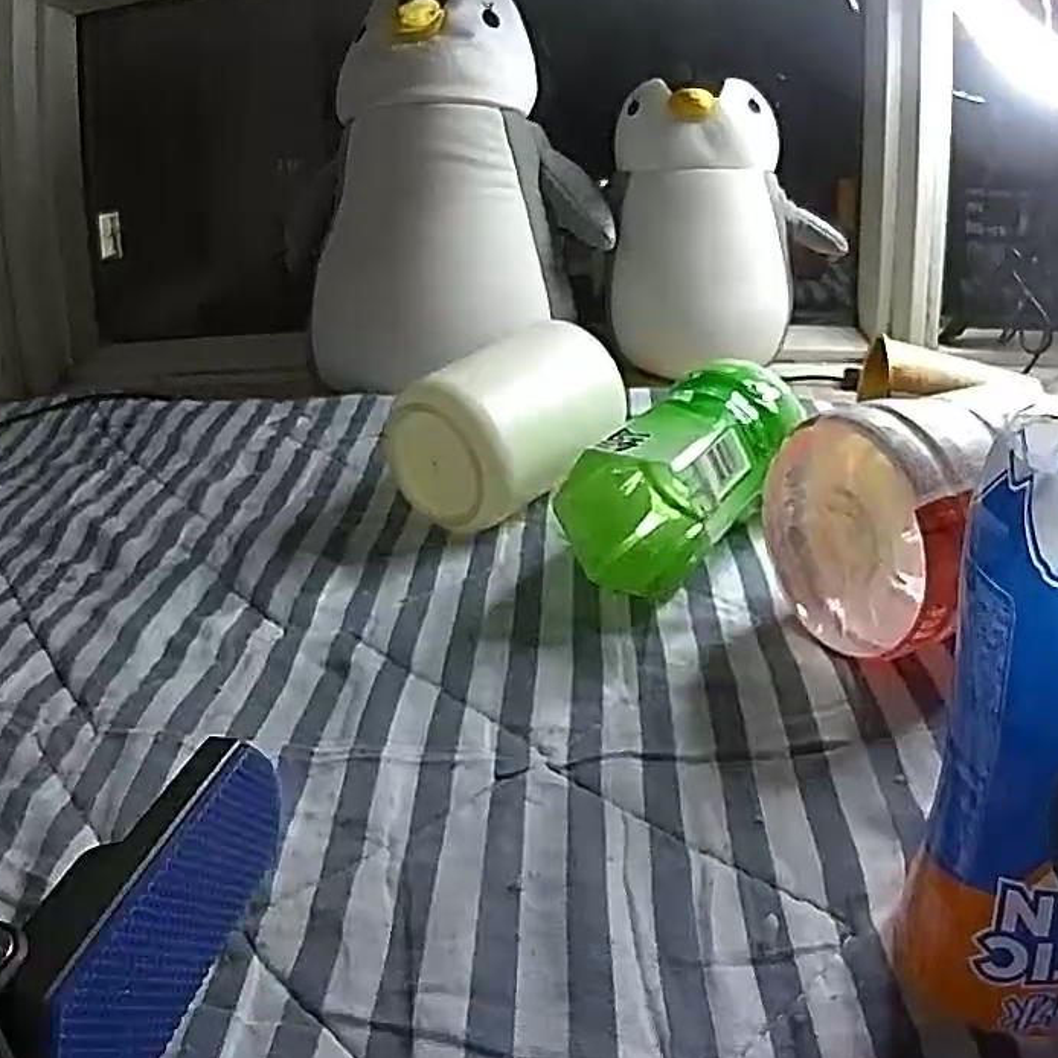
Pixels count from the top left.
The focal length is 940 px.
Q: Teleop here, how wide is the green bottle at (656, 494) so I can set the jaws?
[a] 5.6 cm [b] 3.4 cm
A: a
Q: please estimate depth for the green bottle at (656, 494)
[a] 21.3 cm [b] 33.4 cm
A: b
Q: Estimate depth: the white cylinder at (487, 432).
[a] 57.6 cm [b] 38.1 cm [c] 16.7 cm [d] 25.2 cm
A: b
